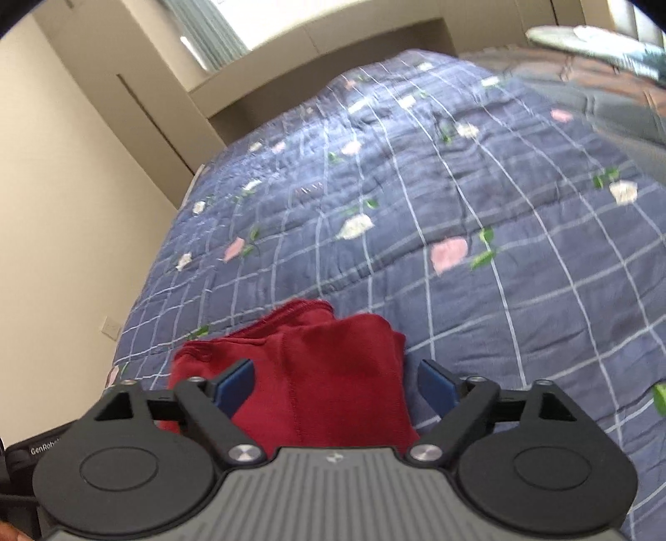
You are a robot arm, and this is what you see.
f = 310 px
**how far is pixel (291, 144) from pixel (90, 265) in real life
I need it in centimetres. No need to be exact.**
110 centimetres

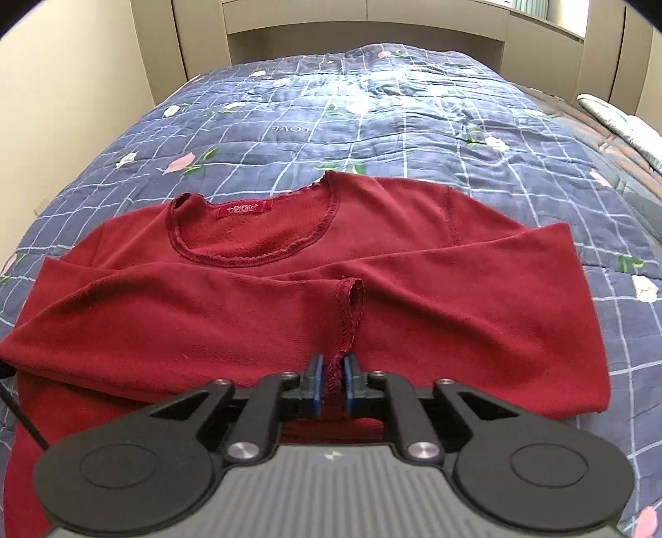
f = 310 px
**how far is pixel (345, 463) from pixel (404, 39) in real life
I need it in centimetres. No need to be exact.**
182 centimetres

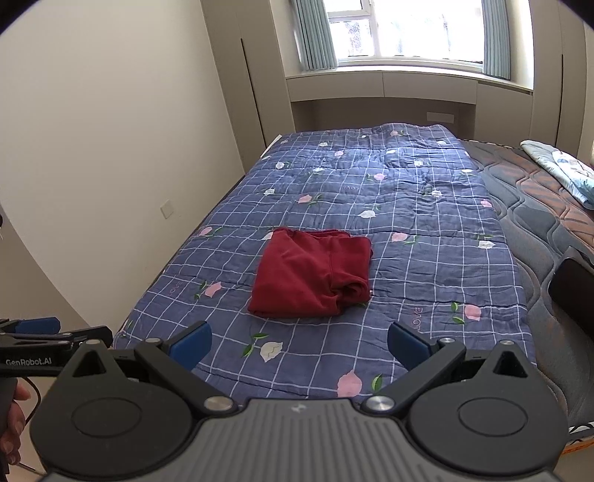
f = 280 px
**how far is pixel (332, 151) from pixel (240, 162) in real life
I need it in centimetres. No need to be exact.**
129 centimetres

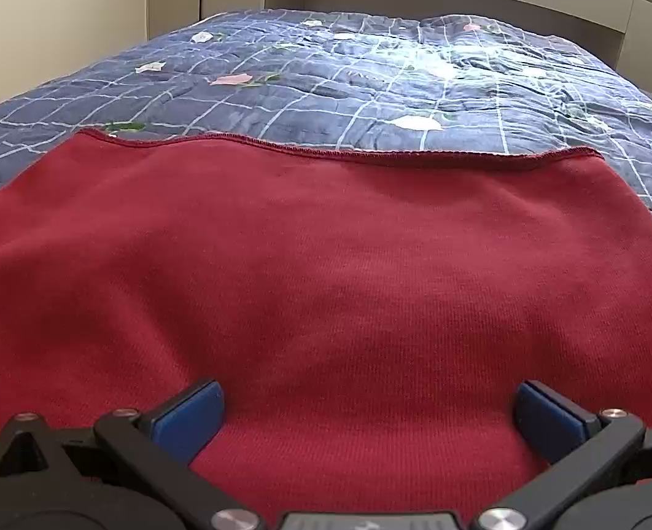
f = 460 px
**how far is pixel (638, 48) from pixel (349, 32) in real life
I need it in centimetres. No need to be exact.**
119 centimetres

